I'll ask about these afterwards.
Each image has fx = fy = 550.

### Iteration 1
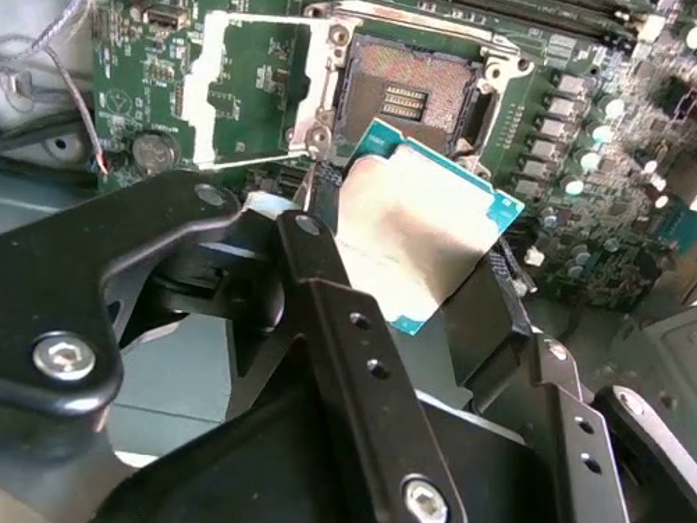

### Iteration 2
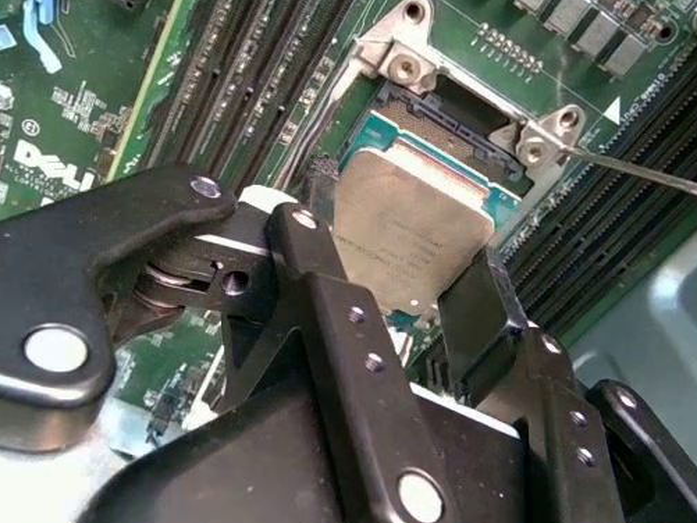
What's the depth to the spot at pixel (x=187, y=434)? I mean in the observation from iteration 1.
Approximately 0.195m
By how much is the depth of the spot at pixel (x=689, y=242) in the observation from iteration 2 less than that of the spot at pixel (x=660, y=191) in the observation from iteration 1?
0.083m
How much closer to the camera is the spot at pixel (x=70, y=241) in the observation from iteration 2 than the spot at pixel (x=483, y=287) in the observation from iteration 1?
0.072m
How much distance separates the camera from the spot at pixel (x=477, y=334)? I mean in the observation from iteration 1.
Approximately 0.140m
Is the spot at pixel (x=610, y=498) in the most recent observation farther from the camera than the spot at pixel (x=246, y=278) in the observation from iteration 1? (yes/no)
No
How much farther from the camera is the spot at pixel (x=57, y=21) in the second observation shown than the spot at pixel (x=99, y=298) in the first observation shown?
0.080m
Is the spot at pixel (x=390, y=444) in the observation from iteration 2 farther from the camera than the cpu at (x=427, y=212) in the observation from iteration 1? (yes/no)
No
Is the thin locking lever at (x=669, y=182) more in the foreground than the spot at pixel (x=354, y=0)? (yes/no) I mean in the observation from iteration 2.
Yes
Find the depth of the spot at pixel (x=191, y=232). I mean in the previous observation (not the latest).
Approximately 0.097m
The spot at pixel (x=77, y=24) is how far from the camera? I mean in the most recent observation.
Approximately 0.153m
